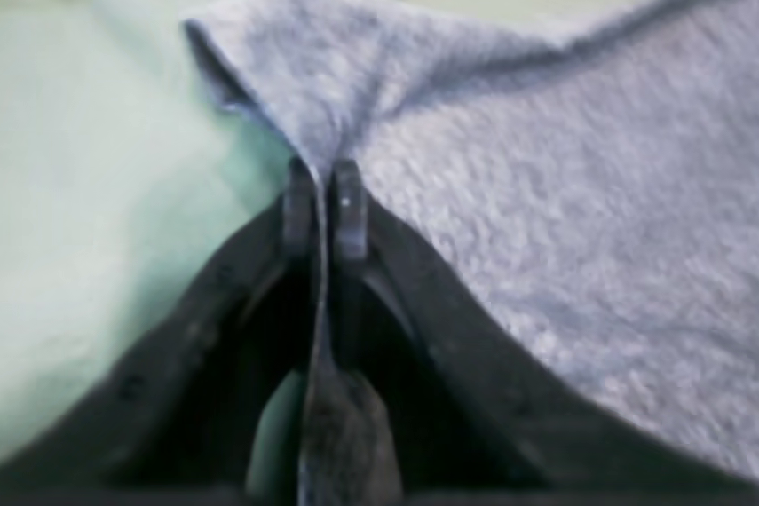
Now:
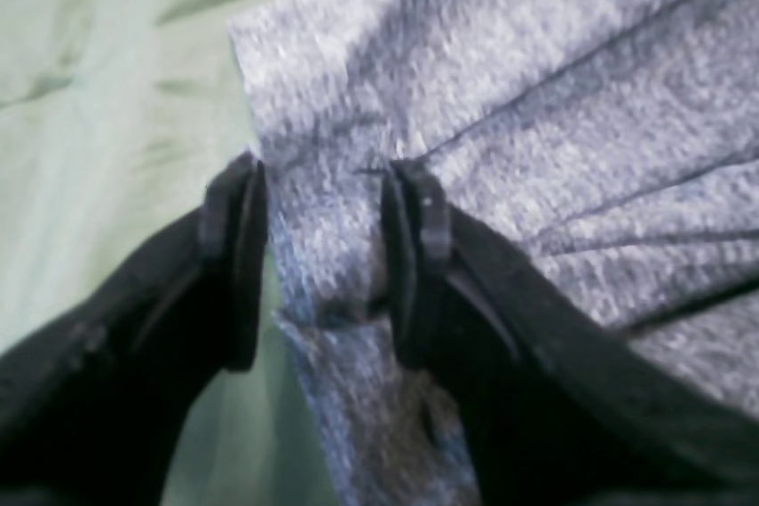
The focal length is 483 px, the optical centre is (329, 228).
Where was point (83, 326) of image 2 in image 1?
on the gripper
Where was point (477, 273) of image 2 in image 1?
on the gripper
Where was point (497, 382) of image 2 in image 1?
on the gripper
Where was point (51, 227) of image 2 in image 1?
out of view
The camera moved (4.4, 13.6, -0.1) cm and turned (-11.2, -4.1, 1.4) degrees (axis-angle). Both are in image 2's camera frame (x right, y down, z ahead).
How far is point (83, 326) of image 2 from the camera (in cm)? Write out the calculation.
Match in image 1: it moves with the camera, so can't triangulate
Depth ≈ 6.7 cm
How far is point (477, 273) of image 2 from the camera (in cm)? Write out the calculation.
Match in image 1: it moves with the camera, so can't triangulate
Depth ≈ 7.7 cm
